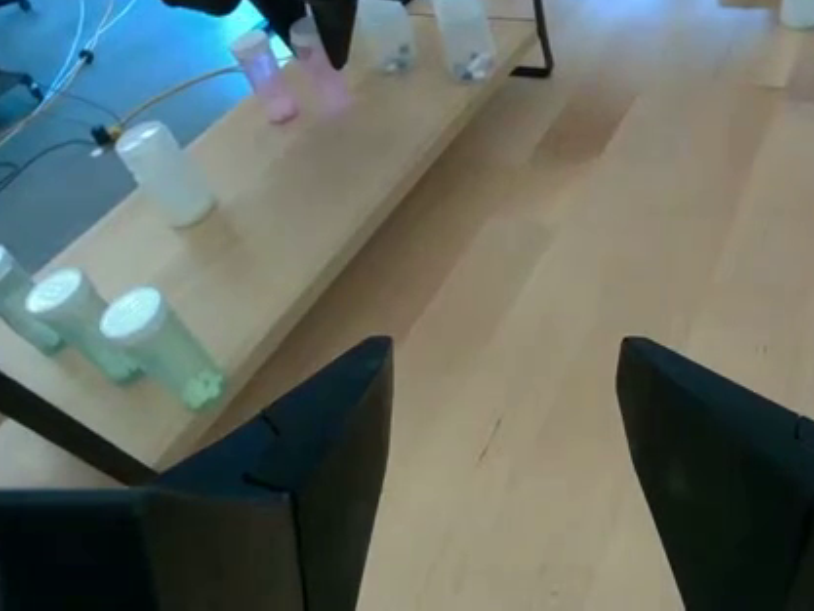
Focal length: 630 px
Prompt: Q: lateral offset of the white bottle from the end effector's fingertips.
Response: 18.0 cm left

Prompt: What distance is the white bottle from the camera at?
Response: 38.2 cm

